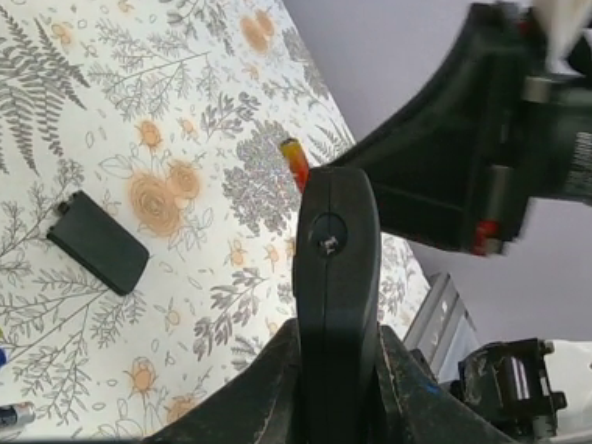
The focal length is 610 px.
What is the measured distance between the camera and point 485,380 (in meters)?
0.49

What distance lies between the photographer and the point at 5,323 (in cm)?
29.5

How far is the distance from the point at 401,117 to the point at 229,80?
0.985ft

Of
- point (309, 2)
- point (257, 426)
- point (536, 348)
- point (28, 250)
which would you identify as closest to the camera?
point (257, 426)

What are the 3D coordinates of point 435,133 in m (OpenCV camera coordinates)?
(0.060, -0.038, 0.260)

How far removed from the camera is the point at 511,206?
0.26 m

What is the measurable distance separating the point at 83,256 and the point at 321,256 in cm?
27.5

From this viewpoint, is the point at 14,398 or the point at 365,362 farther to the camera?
the point at 14,398

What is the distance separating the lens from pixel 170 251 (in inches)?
15.93

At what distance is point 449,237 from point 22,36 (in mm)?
275

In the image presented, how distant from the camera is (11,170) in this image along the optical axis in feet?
1.09

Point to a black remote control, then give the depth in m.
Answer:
(335, 287), 0.092 m

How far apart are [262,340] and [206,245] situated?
0.08m

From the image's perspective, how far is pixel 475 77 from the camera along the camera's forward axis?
241 mm

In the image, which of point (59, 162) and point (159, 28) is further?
point (159, 28)

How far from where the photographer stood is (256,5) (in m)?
0.66

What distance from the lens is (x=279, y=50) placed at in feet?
2.16

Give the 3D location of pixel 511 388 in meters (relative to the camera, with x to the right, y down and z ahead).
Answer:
(0.173, 0.133, 0.468)
